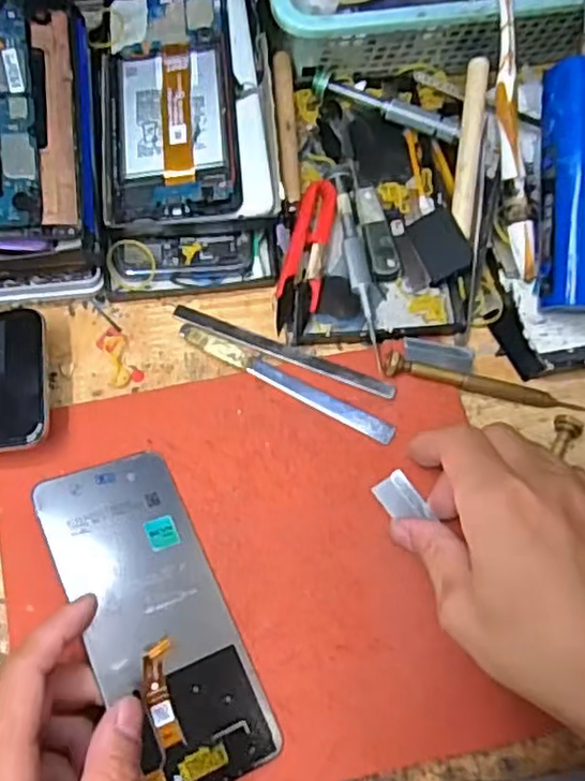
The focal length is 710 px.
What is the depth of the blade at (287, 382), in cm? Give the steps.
Edges: (181, 328), (393, 437)
Actual size across the line of sight ≈ 13.0 cm
Size in the image = √((393 - 181)² + (437 - 328)²) = 238 px
Depth = focal length · actual size / size in the image = 710 · 13.0 / 238 = 38.8 cm
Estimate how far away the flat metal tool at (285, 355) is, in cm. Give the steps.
Edges: (173, 311), (394, 392)
Actual size across the line of sight ≈ 13.3 cm
Size in the image = √((394 - 173)² + (392 - 311)²) = 235 px
Depth = focal length · actual size / size in the image = 710 · 13.3 / 235 = 40.2 cm
